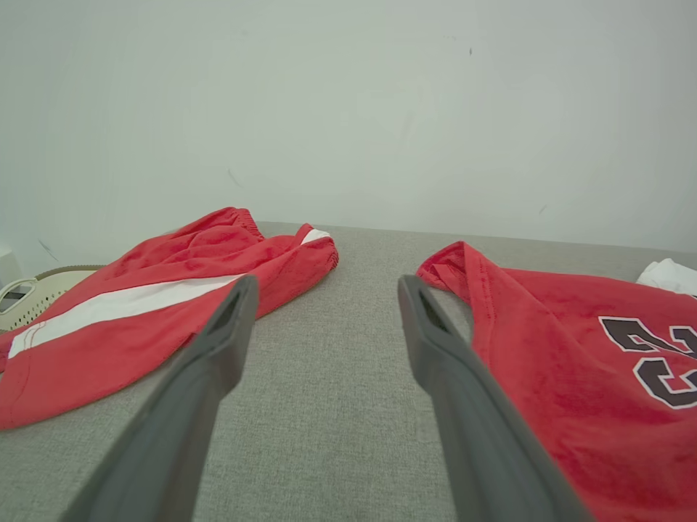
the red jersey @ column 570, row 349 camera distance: 24.5 centimetres
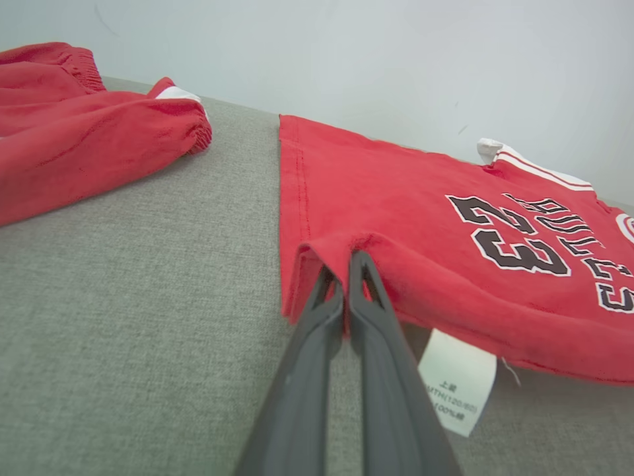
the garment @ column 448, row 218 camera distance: 23.3 centimetres
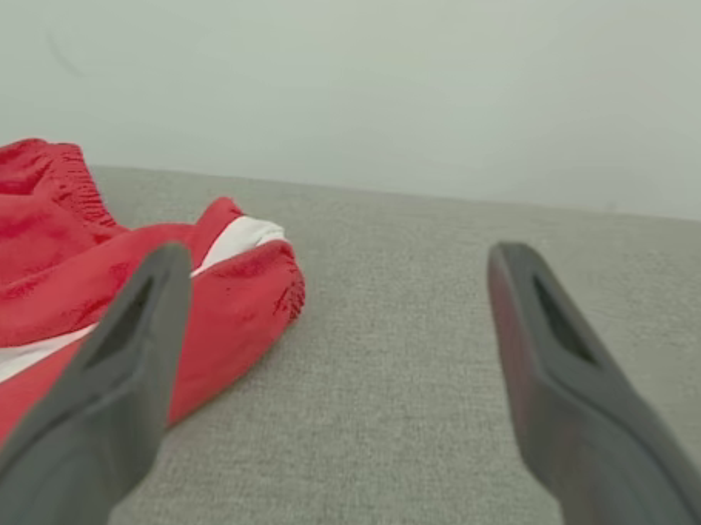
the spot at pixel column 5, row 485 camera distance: 7.1 centimetres
